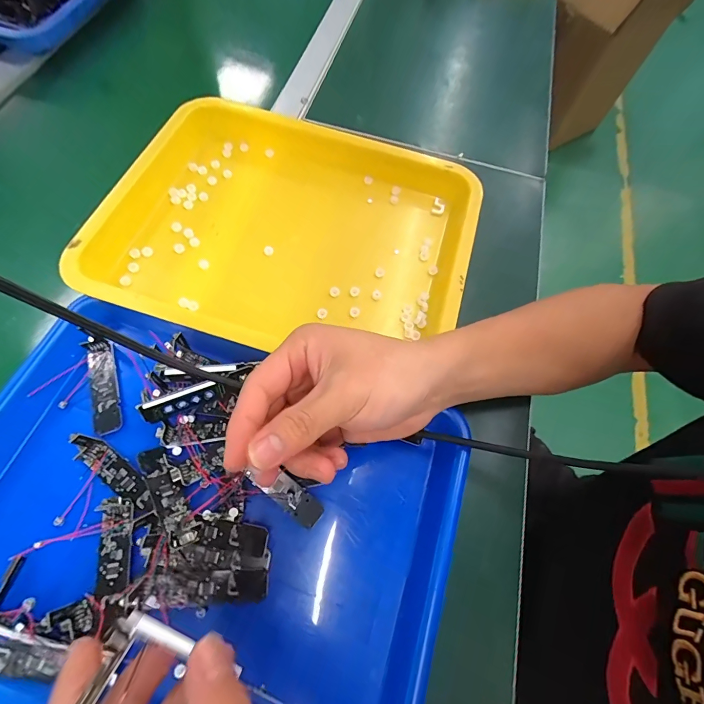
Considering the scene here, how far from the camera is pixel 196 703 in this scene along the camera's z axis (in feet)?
0.421

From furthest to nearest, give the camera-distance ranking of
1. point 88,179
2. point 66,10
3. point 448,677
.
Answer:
point 88,179
point 66,10
point 448,677

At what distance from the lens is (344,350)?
7.74 inches

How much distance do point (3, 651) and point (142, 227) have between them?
31.9 cm

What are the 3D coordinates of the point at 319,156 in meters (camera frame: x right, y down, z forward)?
(-0.035, -0.211, 0.393)

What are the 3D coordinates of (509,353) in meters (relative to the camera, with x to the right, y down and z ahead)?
(0.105, 0.001, 0.243)

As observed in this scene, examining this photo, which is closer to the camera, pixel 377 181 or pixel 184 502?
pixel 184 502

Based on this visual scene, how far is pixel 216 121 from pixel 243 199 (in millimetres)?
96

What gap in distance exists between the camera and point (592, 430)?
1.824 feet

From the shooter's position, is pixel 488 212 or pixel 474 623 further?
pixel 488 212

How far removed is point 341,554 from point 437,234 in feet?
0.991

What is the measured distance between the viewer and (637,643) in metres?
0.256

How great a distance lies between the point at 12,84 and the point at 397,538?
27.12 inches

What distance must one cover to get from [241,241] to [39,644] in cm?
31.7

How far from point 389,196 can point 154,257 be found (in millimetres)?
245

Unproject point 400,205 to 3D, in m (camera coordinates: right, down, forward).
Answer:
(0.052, -0.157, 0.390)

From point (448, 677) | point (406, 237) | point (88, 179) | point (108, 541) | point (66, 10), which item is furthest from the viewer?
point (88, 179)

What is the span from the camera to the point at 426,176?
38.4cm

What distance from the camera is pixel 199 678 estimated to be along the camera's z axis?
0.440ft

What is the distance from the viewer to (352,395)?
184mm

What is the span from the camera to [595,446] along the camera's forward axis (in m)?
0.559

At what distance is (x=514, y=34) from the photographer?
614mm

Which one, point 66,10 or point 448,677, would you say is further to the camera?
point 66,10
